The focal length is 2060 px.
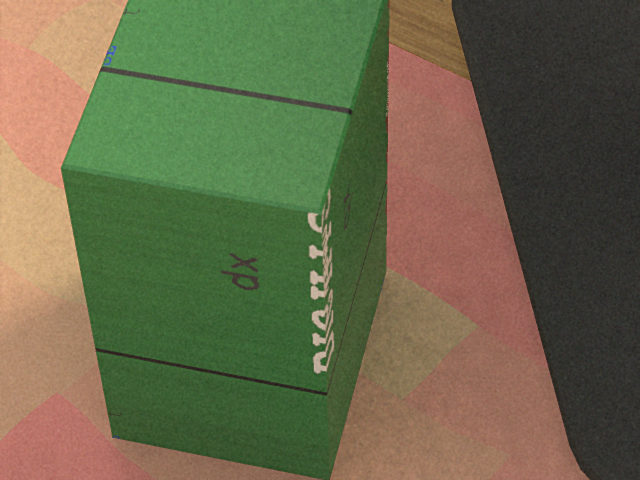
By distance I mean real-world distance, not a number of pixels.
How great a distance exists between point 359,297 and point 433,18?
0.474 feet

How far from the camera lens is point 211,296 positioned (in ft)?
1.682

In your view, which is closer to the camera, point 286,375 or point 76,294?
point 286,375

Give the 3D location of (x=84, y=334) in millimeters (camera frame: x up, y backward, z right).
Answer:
(-28, -604, -69)

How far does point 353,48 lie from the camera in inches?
19.84

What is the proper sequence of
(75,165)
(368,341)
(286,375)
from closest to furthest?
1. (75,165)
2. (286,375)
3. (368,341)

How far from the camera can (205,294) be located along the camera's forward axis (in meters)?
0.512

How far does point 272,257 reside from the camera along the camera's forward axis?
0.493 m

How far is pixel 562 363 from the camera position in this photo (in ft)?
1.912

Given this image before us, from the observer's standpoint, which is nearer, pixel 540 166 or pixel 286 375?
pixel 286 375

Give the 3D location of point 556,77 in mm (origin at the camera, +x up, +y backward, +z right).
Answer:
(51, -647, 74)

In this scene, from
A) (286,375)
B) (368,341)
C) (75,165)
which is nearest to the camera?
(75,165)

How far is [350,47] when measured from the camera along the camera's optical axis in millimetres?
504

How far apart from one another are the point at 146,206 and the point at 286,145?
36 millimetres

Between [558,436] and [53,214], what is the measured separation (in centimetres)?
17.0

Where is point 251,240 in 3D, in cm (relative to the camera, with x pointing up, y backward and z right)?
(0.0, -48.9, -1.6)

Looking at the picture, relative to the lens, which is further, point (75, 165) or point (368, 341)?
point (368, 341)

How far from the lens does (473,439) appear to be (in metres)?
0.581

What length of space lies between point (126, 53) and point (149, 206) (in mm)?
42

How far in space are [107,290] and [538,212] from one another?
15.3 cm

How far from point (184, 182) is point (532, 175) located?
0.567ft

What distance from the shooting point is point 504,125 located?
0.635 meters

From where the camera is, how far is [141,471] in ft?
1.891
